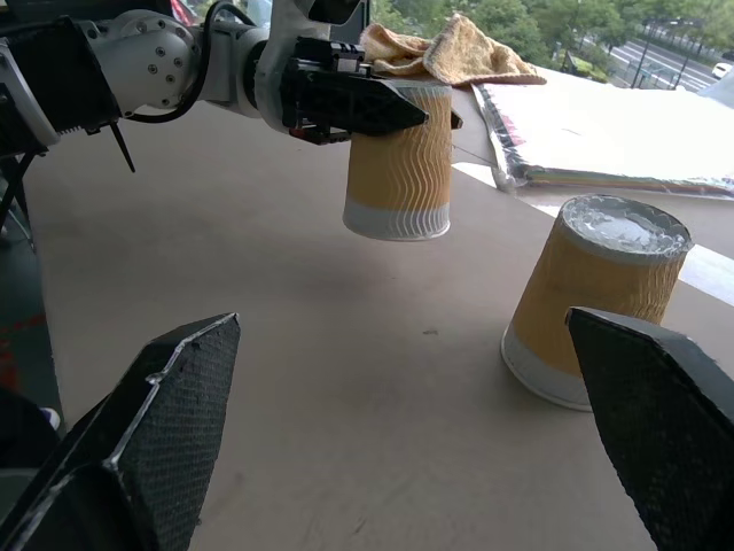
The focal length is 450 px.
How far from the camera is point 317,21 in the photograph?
26.7 centimetres

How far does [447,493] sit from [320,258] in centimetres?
17.5

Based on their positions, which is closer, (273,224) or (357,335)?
(357,335)

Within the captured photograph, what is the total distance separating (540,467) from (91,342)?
232mm

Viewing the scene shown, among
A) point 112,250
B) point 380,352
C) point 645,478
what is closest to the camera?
point 645,478

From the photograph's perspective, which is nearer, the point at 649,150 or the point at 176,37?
the point at 176,37

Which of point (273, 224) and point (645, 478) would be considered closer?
point (645, 478)

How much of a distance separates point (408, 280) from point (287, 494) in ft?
0.506

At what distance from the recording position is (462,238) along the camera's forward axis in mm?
335

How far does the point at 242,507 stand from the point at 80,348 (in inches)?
5.17

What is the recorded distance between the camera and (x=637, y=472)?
75 millimetres

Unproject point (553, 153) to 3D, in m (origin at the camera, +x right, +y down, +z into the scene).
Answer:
(0.182, -0.115, 0.429)

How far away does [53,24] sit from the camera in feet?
0.824

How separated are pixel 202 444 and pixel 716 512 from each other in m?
0.078

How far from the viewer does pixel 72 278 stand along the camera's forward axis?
285 mm

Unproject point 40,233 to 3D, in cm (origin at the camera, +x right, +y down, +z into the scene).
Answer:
(-23.2, -3.0, 32.5)

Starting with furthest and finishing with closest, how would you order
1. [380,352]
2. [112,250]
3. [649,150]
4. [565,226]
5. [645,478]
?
1. [649,150]
2. [112,250]
3. [380,352]
4. [565,226]
5. [645,478]

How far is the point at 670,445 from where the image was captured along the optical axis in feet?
0.222

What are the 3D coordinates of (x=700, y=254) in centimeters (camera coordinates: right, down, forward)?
(24.3, -1.5, 32.2)

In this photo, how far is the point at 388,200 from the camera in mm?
268

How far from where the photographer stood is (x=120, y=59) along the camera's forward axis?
26.8 cm

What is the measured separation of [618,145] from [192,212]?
0.412 metres

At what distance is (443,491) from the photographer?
18.3 cm
